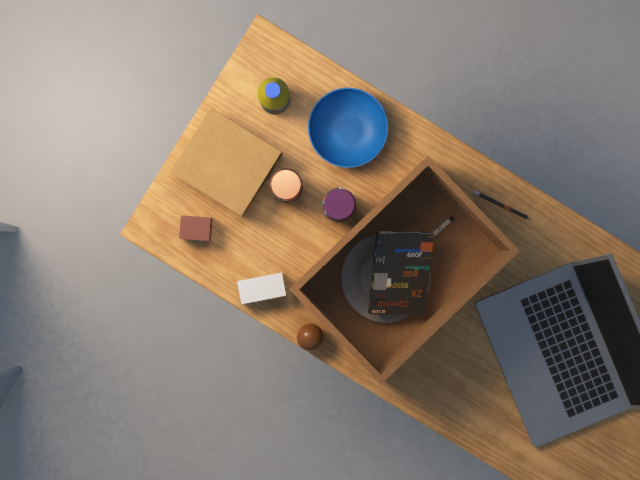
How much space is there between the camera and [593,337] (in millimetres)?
3113

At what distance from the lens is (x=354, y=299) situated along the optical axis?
3.111 meters

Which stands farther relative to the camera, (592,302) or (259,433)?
(259,433)

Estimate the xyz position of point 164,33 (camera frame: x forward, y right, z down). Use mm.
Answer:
(4042, -418, -555)

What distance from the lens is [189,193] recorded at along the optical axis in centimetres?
312.8

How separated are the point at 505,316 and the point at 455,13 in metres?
1.205

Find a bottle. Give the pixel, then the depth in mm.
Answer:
[274, 96], 2943 mm

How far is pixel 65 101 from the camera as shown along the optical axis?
4041 millimetres

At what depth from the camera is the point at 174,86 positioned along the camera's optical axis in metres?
4.042

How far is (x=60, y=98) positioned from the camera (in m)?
4.041

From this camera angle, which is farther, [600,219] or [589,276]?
[600,219]

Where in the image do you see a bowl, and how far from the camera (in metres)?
(347,127), 3.125 metres

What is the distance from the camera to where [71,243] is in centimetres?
403.8

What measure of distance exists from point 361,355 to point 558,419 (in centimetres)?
46.4

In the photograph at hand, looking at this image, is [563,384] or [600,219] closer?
[563,384]

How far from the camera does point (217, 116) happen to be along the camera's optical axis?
3.052 metres

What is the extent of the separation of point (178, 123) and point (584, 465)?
4.993 ft

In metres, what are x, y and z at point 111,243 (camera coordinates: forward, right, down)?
(4.038, -0.560, 0.009)

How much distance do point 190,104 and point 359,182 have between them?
103.8 centimetres
